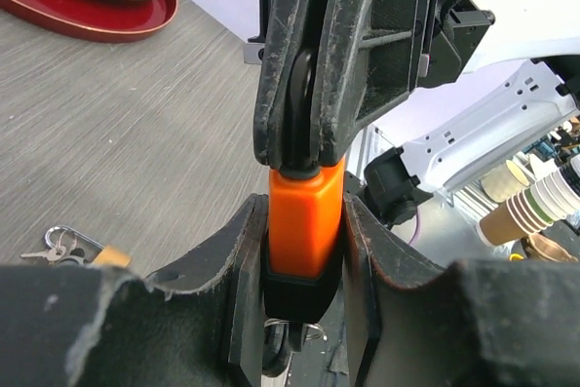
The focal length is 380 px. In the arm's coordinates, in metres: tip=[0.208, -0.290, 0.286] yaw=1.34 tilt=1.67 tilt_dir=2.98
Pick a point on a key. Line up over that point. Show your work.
Key: pixel (53, 254)
Where the gripper would land: (114, 383)
Error right in the picture ≈ -0.083 m
Error up in the picture ≈ 0.078 m
Picture right, in the arm's axes = (cos(yaw), sin(yaw)) = (cos(1.34), sin(1.34)) = (0.229, 0.973)
Picture up, in the arm's axes = (-sin(yaw), cos(yaw)) = (-0.973, 0.229)
Move = error right · picture right + error up · picture up = -0.083 · (0.229, 0.973) + 0.078 · (-0.973, 0.229) = (-0.095, -0.063) m
Target = tip + move = (0.208, -0.290) + (-0.095, -0.063) = (0.113, -0.353) m
Length of the move = √((-0.095)² + (-0.063)²) = 0.114 m
Lined up already (within 0.02 m)? 0.114 ≥ 0.02, so no
